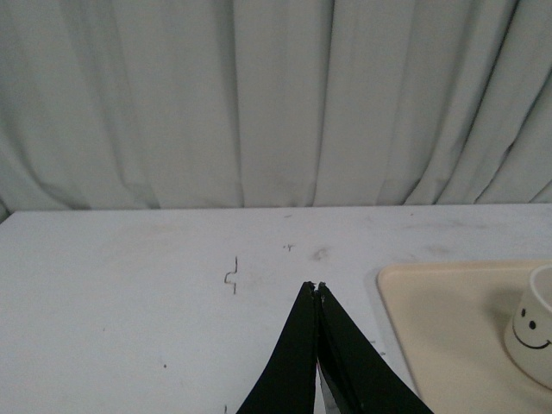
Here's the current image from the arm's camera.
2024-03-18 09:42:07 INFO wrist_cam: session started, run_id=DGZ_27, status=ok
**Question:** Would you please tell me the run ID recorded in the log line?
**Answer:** The run ID in the log line is DGZ_27.

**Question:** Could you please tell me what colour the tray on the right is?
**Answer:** The tray is a light beige colour.

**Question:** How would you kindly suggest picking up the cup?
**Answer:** Gently, by its sides or rim.

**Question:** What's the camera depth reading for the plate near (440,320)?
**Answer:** 15.2 in

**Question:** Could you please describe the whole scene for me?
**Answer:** A white tabletop with a few dark marks on it stands in front of a pale, pleated curtain. On the right, a cup with a smiley face rests on a flat tray, partly cut off by the edge of the photo. A dark, pointed gripper reaches in from the bottom.

